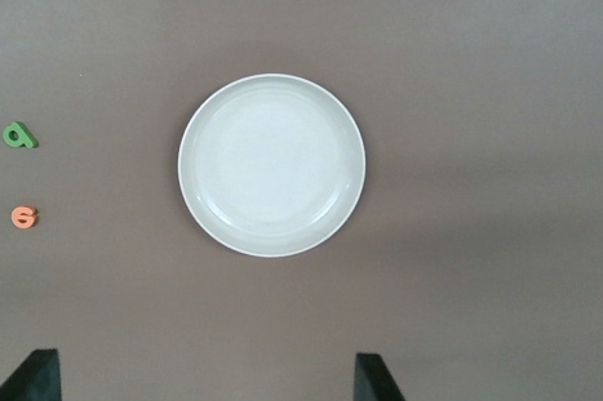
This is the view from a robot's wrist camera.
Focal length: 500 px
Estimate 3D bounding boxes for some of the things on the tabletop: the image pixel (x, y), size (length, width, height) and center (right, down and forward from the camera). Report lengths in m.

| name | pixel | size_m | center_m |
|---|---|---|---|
| white plate | [270, 164] | [0.194, 0.194, 0.018] | [-0.033, -0.036, 0.544] |

